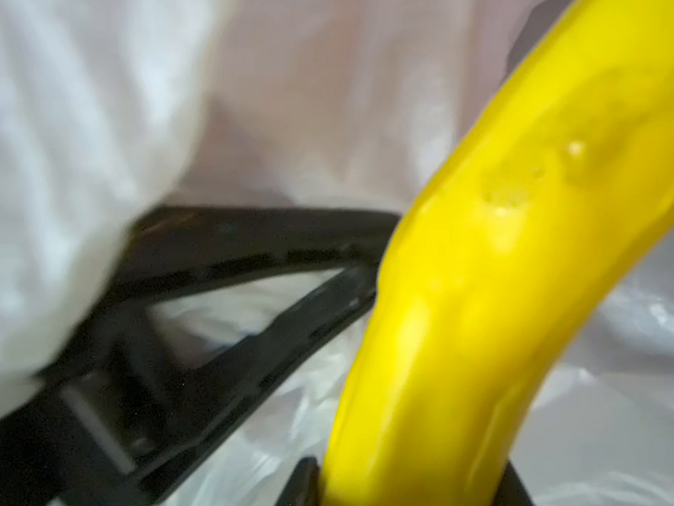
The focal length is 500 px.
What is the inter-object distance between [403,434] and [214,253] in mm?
54

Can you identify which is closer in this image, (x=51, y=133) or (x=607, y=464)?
(x=51, y=133)

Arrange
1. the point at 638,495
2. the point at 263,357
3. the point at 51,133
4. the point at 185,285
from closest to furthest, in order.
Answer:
1. the point at 51,133
2. the point at 185,285
3. the point at 263,357
4. the point at 638,495

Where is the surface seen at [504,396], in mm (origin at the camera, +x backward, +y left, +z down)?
(-66, -23, 18)

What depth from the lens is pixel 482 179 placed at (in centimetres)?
6.0

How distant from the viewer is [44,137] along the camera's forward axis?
1.97 inches

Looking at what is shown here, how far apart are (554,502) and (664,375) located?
7.6cm

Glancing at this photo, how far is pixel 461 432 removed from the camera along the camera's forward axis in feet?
0.22

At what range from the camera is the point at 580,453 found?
227 mm

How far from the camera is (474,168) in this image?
0.06 m

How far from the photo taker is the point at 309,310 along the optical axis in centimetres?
12.7

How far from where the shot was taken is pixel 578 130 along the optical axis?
0.05m

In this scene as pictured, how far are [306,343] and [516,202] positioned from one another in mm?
80

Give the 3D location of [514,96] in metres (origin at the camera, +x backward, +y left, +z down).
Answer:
(-0.059, -0.022, -0.018)

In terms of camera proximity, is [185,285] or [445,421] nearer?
[445,421]

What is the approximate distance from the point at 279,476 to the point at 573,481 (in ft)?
0.54

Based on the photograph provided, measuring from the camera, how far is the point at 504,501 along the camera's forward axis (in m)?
0.08

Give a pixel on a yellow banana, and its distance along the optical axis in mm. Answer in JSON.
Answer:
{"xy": [577, 198], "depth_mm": 55}
